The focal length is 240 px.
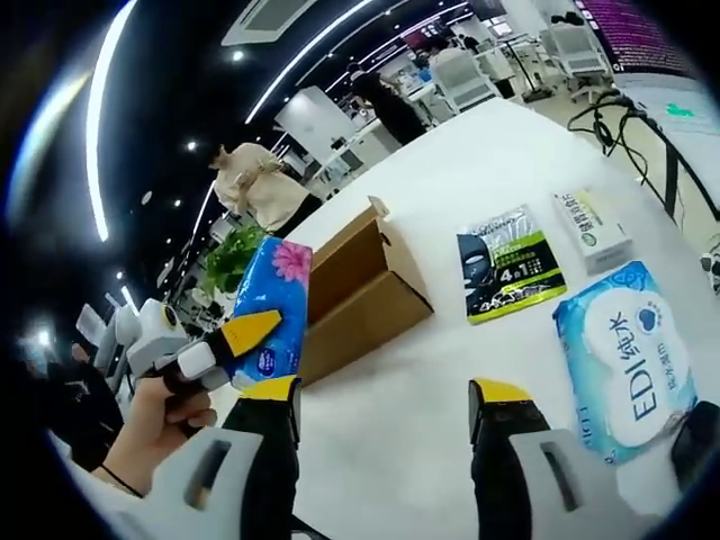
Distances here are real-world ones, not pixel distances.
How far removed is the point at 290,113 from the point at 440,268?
6045 mm

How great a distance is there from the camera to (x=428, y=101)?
2.260m

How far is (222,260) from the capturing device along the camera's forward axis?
787 millimetres

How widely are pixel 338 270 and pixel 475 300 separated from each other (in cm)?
24.6

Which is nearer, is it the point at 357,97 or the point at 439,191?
the point at 439,191

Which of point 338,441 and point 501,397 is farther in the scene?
point 338,441

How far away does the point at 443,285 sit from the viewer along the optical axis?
1.028 feet

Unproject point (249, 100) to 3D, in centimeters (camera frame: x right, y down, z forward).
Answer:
(-226.8, -305.6, 281.9)

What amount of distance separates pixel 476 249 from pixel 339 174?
5365 millimetres

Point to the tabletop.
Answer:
(450,371)

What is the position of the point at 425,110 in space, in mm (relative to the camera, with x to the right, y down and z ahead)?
(582, -2046, 2385)

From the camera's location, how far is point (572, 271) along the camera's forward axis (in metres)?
0.191

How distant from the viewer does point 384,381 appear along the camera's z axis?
0.280 metres

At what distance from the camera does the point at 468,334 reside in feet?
0.800

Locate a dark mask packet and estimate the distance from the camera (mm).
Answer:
(504,276), 248 mm

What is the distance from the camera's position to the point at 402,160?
2.613 ft

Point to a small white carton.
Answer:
(593,228)

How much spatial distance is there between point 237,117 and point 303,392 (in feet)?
15.565

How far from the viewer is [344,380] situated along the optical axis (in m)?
0.326

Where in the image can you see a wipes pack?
[624, 354]

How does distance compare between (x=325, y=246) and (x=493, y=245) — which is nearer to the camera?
(x=493, y=245)
